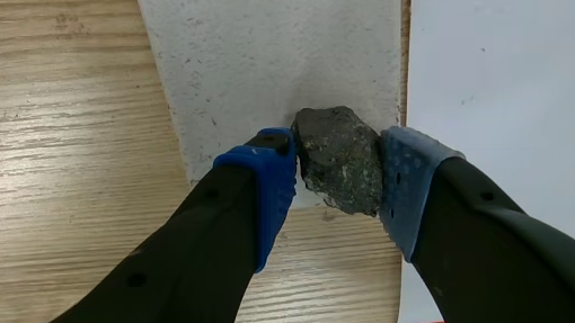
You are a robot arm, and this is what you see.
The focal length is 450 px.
How wide do my fingers need to spread to hold the mineral located at (x=337, y=162)?
=> 2.2 centimetres.
quick check: the white streak plate located at (x=272, y=9) or the mineral located at (x=337, y=162) closer to cam?
=> The white streak plate.
